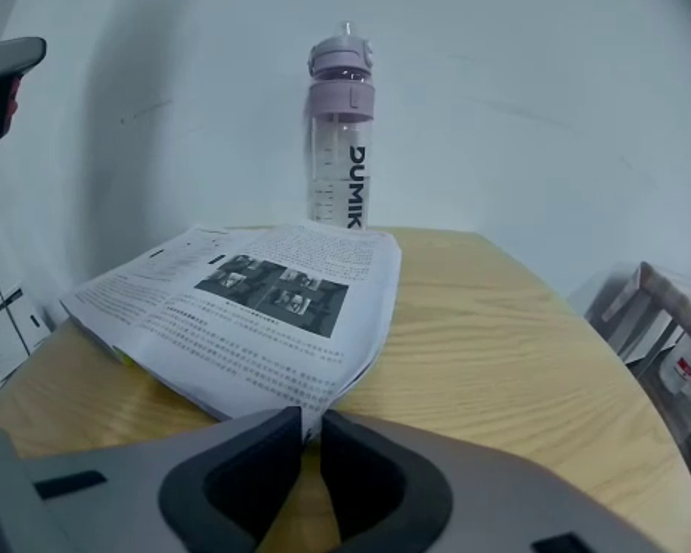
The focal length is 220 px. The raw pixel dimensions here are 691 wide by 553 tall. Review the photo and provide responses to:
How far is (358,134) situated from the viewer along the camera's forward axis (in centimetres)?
27.4

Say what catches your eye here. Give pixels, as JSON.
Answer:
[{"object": "page", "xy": [251, 309]}]

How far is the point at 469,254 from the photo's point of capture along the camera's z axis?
1.105ft

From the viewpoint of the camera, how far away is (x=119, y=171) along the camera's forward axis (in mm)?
314

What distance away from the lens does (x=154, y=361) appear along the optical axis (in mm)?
118

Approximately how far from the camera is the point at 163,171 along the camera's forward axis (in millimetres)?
335

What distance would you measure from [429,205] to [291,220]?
258 mm

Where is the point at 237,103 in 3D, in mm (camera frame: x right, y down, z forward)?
(-167, -297, 300)

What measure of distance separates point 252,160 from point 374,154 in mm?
209

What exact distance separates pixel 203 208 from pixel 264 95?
0.237m

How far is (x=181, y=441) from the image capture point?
0.178 feet

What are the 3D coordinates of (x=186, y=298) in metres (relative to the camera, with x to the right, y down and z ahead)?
(-0.139, 0.018, 0.165)

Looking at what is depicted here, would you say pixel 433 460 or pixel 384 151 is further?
pixel 384 151

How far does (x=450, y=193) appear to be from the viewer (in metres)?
0.398

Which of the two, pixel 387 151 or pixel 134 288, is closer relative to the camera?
pixel 134 288

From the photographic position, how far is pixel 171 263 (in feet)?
0.724

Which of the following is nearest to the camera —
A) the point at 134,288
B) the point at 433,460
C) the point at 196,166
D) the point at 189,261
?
the point at 433,460

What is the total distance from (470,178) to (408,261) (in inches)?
9.48
